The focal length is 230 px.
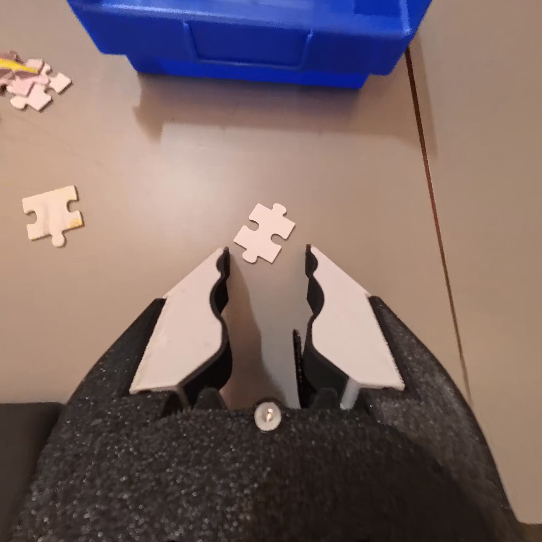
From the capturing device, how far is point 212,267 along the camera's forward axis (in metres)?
0.110

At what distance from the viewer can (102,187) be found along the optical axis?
6.39 inches

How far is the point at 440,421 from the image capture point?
0.177 feet

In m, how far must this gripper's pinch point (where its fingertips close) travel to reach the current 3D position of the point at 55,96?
0.204

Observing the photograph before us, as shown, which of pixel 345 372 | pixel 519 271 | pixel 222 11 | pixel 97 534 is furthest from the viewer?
pixel 519 271

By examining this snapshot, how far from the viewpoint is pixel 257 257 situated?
6.27 inches

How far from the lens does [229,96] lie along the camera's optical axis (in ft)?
0.606

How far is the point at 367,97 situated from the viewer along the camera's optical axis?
19.3cm

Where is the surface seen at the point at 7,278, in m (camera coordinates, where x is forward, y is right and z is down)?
(0.146, -0.169, 0.005)

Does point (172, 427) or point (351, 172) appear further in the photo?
point (351, 172)

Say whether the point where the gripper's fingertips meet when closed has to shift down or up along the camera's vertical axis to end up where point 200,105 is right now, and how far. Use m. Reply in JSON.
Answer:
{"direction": "up", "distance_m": 0.117}

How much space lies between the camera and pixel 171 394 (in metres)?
0.060

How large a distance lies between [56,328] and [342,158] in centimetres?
23.1

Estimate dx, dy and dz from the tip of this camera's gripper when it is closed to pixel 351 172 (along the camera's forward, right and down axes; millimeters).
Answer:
(25, 63, -62)

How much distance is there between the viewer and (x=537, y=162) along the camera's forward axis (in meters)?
0.190

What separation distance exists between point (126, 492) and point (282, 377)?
0.111m

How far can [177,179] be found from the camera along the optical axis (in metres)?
0.167

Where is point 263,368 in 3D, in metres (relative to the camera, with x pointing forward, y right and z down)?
(0.144, -0.005, 0.062)

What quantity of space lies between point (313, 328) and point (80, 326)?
0.149 m

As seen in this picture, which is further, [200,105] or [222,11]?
[200,105]

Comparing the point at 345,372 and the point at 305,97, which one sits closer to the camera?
the point at 345,372

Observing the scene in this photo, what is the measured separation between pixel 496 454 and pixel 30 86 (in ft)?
1.348

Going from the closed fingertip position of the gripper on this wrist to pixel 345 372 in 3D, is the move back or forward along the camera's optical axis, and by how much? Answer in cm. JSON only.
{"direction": "back", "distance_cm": 8.8}

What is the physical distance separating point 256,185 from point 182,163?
0.057m

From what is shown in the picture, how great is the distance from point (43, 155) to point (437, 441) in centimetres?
26.1

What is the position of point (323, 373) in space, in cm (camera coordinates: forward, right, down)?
(7.0, 1.6, 3.2)

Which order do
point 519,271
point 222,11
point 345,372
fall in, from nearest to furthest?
1. point 345,372
2. point 222,11
3. point 519,271
